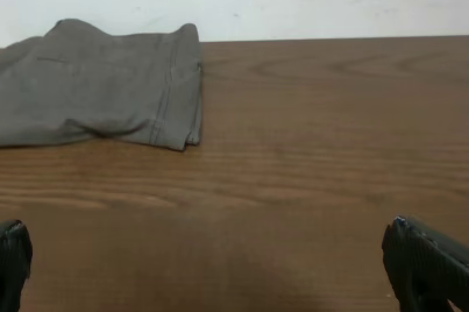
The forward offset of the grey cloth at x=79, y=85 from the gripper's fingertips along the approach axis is 334 mm.
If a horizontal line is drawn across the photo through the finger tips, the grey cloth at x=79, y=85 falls above it.
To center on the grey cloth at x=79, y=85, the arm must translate left.
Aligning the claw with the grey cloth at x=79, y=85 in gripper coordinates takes 149 mm left and 100 mm down.
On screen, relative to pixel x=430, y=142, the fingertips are lower.
